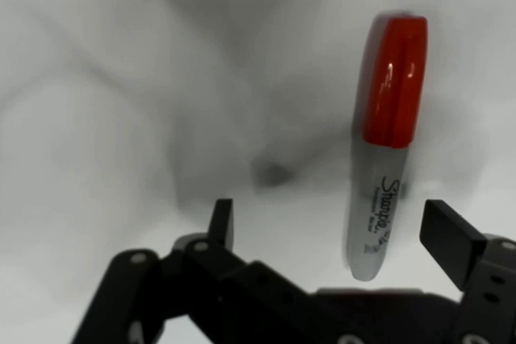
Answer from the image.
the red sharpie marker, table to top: 2.0 centimetres
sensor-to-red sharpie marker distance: 14.4 centimetres
